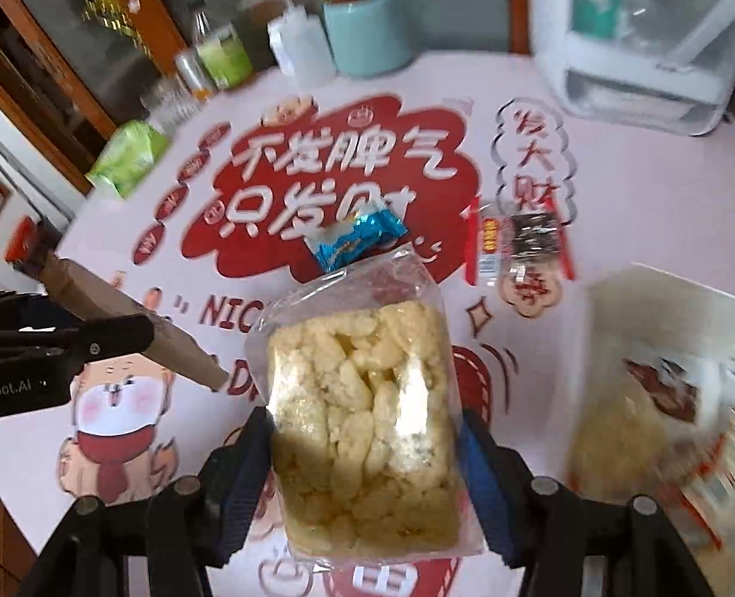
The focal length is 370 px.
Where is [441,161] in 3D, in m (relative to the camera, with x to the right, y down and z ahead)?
(0.076, -0.142, 0.353)

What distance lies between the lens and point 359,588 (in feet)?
0.636

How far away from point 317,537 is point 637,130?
1.658 feet

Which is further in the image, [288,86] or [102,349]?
[288,86]

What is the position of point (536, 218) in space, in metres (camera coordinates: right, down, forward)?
(0.137, -0.067, 0.271)

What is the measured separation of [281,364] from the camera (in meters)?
0.120

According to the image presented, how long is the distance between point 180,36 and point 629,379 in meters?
0.853

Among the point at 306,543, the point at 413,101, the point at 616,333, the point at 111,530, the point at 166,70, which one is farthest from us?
the point at 166,70

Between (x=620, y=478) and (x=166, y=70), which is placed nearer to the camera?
(x=620, y=478)

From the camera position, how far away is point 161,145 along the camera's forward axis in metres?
0.506

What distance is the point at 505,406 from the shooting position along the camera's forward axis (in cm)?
23.4

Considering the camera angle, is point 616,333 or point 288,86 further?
point 288,86

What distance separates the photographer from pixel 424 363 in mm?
108

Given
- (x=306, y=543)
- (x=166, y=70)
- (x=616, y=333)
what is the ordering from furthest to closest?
(x=166, y=70) → (x=616, y=333) → (x=306, y=543)

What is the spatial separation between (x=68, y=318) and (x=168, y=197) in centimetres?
32.5

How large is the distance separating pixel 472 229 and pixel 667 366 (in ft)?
0.655

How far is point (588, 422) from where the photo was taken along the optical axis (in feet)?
0.613

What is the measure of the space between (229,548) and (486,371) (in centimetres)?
21.8

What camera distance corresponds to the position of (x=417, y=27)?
1.584 feet

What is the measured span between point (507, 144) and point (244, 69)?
0.463 m

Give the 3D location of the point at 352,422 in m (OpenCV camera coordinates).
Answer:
(-0.005, 0.038, 0.108)

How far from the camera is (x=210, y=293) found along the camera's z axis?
339mm

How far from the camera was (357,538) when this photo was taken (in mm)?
99
